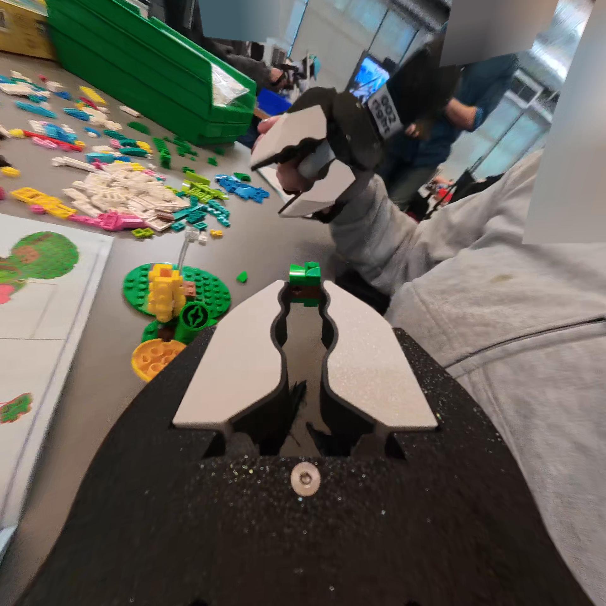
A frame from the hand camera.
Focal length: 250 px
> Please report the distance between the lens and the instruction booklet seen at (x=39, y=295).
15.8 centimeters
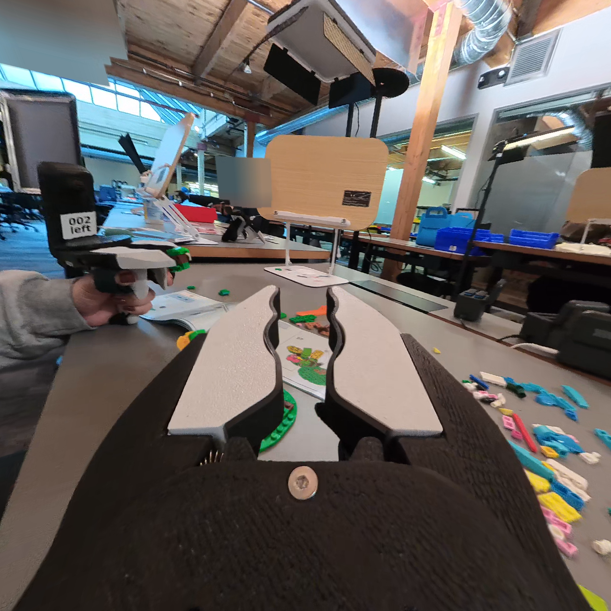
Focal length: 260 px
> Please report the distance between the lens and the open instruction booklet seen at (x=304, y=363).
30.6 centimeters
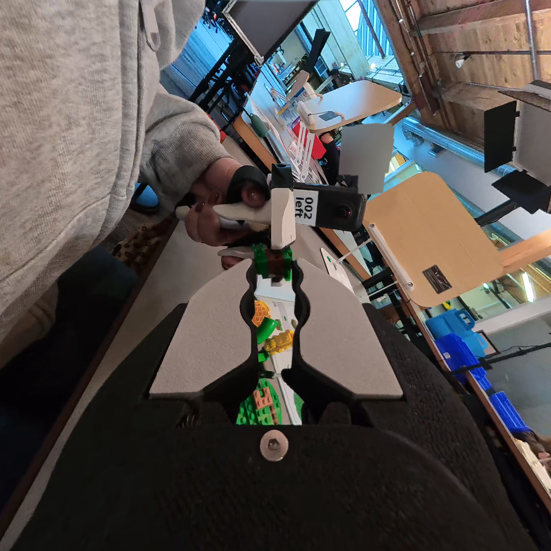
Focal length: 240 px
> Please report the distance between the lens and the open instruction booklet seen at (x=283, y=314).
37.5 centimeters
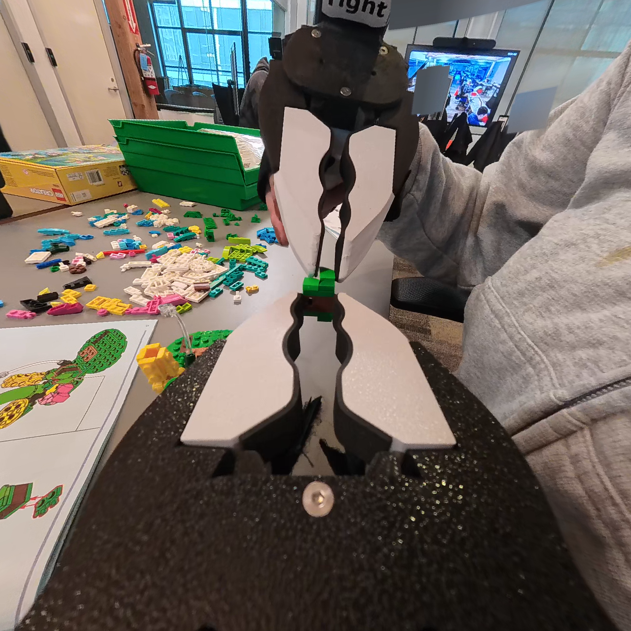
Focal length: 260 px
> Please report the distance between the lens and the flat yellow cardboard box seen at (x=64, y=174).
46.2 centimeters
